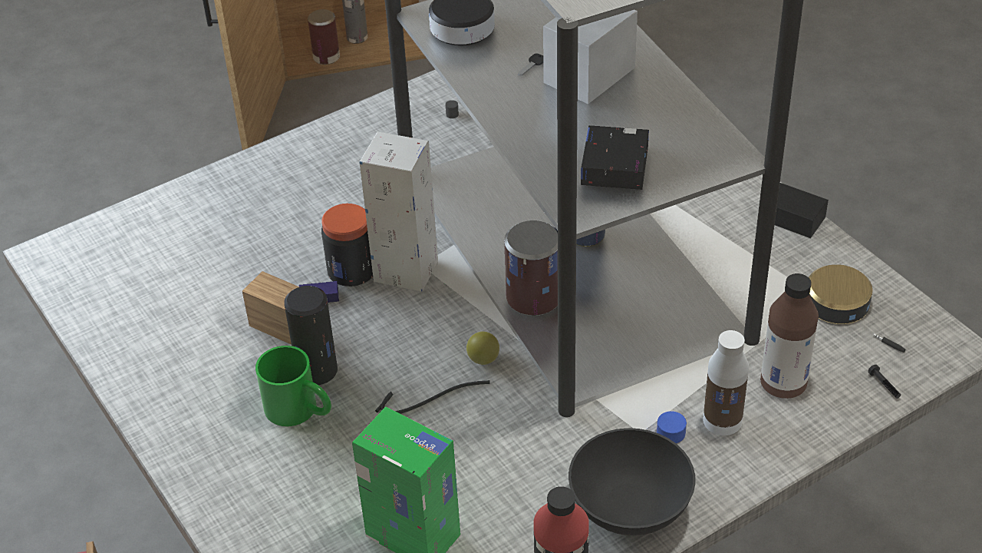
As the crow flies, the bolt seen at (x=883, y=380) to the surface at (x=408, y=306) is 0.63 metres.
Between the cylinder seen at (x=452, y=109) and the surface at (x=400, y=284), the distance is 0.38 metres.
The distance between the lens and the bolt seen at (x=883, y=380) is 1.91 metres.
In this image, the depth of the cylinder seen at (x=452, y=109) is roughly 2.32 metres.
